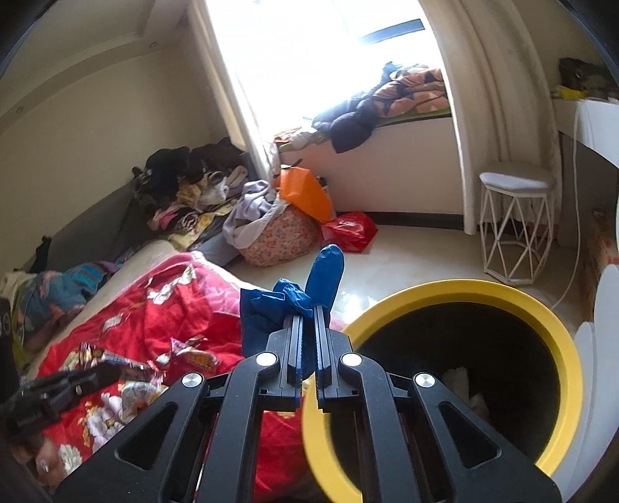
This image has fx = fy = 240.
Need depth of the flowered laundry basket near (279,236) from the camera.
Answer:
1.488 m
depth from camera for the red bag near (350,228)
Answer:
1.438 m
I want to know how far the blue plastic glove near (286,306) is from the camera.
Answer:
0.124 m
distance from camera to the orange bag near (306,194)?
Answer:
1.481 m
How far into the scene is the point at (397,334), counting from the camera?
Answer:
0.254 m
